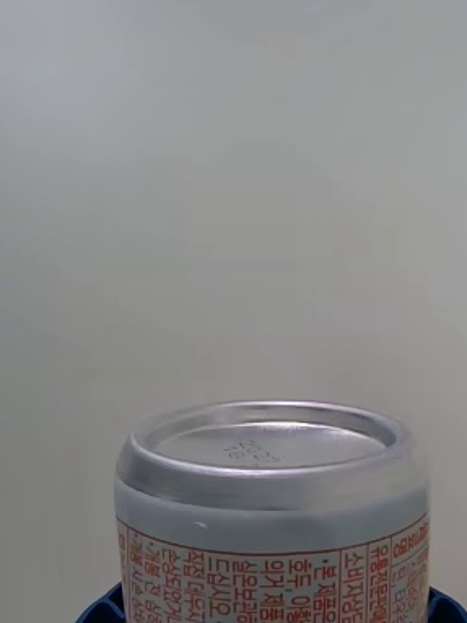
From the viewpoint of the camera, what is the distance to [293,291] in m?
0.264

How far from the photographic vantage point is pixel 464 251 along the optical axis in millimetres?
278

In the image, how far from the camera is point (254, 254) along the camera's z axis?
269 millimetres

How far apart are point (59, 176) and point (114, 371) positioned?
0.088 m

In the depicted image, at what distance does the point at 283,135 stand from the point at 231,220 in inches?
1.90

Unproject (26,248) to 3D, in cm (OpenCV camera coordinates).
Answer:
(-8.2, -2.5, 26.2)

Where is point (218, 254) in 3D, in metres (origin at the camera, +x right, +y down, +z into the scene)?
(-0.006, -0.023, 0.268)

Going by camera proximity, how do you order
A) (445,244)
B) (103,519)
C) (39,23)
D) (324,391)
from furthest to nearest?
(39,23) → (445,244) → (324,391) → (103,519)

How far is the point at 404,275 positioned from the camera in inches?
10.72

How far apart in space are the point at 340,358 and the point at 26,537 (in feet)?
0.443

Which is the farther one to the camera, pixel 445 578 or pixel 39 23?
pixel 39 23

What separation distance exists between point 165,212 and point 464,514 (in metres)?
0.171

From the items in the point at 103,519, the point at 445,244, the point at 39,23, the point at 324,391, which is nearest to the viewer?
the point at 103,519

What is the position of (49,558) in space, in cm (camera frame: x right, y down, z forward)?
(-6.4, 8.6, 21.7)

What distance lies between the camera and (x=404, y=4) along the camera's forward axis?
0.295 meters

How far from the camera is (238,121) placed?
0.292m

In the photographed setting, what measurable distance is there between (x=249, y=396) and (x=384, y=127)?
136mm

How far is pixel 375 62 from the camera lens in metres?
0.293

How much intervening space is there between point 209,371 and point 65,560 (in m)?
0.086

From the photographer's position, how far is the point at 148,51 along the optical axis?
30.1cm

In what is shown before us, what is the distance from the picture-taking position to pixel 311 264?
0.887 ft

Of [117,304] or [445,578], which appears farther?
[117,304]

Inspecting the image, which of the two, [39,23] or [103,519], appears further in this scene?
[39,23]
